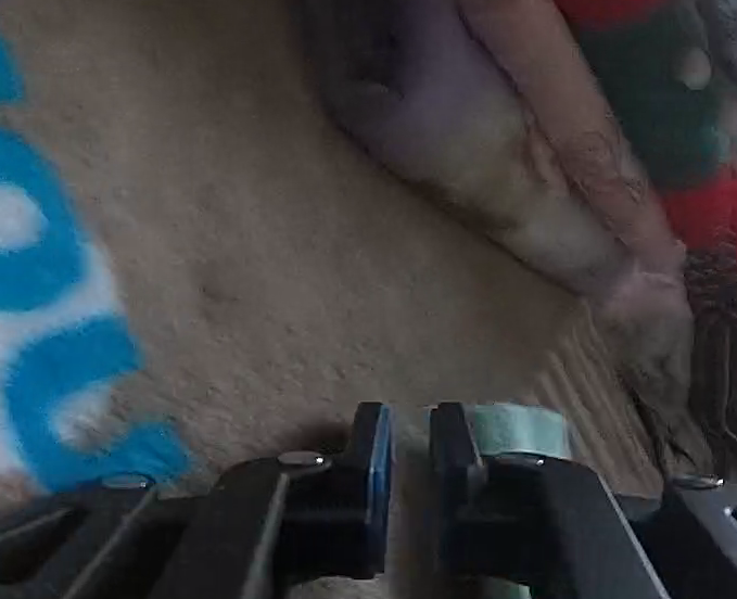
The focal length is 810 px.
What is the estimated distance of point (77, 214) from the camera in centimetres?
13.7

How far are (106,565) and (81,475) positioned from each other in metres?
0.039

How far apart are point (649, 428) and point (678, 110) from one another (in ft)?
0.663

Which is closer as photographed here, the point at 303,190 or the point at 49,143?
the point at 49,143

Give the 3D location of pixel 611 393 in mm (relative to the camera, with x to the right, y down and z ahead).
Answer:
(119, 47, 387)

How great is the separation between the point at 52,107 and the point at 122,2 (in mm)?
45

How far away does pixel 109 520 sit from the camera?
87 millimetres

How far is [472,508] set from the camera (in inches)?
4.29

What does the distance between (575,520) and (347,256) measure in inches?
5.30

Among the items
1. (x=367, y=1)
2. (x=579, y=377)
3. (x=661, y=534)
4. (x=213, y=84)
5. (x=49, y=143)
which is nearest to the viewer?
(x=661, y=534)

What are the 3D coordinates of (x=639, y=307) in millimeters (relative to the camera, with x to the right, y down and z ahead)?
(140, 5, 405)

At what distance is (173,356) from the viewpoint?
0.471 ft

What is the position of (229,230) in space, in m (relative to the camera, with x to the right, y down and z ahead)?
(-0.030, -0.015, 0.174)

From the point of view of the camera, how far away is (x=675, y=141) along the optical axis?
0.289 meters

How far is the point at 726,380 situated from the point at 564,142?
21.7 centimetres

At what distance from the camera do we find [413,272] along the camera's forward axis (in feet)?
0.806

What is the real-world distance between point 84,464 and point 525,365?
8.13 inches

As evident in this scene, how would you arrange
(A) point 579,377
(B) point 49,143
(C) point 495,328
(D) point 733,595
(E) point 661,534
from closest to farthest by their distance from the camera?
(D) point 733,595 → (E) point 661,534 → (B) point 49,143 → (C) point 495,328 → (A) point 579,377

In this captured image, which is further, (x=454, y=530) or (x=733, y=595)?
(x=454, y=530)

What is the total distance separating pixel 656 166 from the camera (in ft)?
0.979

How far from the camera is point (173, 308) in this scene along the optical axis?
5.88 inches

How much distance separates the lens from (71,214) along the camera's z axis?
136 millimetres
